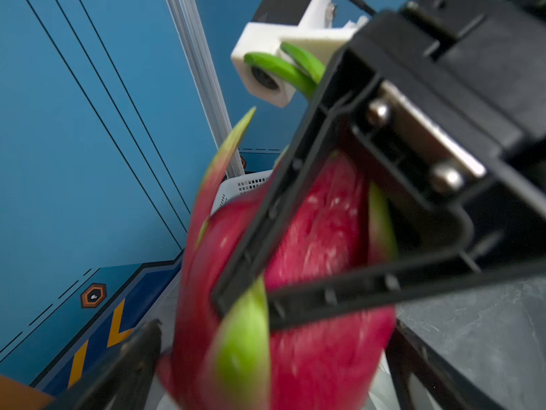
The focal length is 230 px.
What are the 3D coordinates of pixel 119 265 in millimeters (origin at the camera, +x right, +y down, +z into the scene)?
(-316, 117, 477)

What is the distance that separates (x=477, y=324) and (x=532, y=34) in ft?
1.595

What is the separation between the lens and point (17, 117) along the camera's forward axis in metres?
0.322

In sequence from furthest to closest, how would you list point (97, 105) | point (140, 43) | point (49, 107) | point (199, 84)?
point (199, 84) > point (140, 43) > point (97, 105) > point (49, 107)

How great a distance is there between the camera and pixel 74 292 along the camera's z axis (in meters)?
0.412

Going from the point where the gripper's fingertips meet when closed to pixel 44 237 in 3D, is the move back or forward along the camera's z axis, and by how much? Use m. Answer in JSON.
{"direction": "forward", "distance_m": 0.271}

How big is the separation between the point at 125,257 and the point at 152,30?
1.467 feet

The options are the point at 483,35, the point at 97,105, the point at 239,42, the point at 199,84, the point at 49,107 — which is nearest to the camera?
the point at 483,35

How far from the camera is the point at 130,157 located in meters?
0.471

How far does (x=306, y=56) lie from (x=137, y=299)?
0.591m

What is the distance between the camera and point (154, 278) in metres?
0.553

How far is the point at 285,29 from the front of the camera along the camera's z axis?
104mm

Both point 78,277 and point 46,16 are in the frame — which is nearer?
point 46,16

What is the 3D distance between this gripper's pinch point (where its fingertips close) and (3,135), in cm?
44.9

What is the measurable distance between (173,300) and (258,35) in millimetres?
551

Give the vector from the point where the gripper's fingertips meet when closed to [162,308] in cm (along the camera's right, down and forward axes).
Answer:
(-24.6, 16.6, 42.5)

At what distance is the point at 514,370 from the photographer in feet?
1.081

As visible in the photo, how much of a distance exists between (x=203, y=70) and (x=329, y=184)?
611mm

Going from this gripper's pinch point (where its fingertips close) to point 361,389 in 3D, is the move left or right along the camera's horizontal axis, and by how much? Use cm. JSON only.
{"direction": "right", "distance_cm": 2.9}

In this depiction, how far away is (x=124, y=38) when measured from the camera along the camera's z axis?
16.92 inches

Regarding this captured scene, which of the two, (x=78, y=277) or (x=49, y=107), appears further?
(x=78, y=277)

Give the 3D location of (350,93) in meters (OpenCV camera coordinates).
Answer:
(0.023, -0.030, 0.066)

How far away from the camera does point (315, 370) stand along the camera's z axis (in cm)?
6.9

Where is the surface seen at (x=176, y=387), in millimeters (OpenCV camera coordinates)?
(-34, 60, 82)

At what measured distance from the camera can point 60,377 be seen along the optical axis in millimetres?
409

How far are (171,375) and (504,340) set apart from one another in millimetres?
500

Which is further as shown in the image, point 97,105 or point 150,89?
point 150,89
